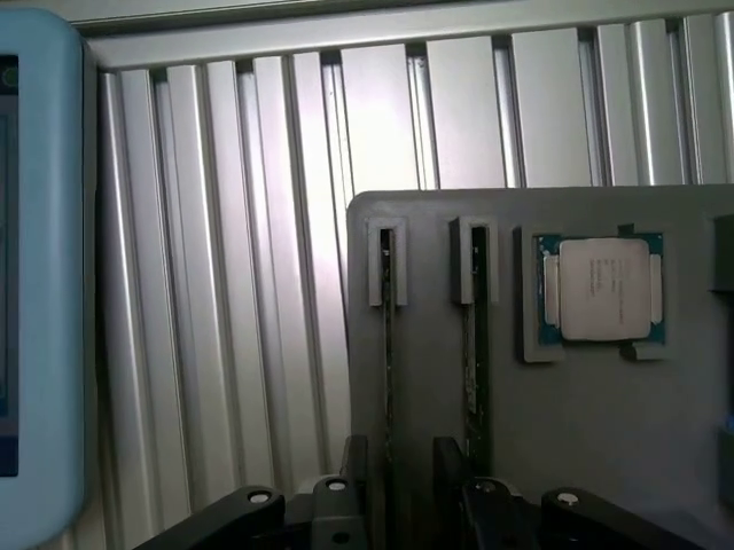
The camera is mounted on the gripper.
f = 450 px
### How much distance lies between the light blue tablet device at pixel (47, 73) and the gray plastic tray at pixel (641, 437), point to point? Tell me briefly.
Close to 11 inches.

